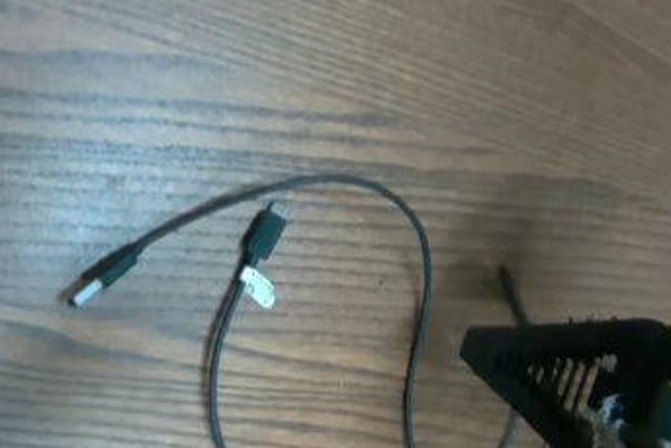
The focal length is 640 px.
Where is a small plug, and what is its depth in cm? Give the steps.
Pixel: (120, 261)
Opposite edges: (68, 297), (138, 250)
Size in the image = √((138 − 68)² + (297 − 250)²) = 84 px
Physical size ≈ 3.4 cm
Depth = focal length × physical size ÷ size in the image = 640 × 3.4 ÷ 84 = 25.9 cm
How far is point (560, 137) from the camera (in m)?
0.384
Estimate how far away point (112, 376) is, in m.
0.270
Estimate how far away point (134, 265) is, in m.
0.273
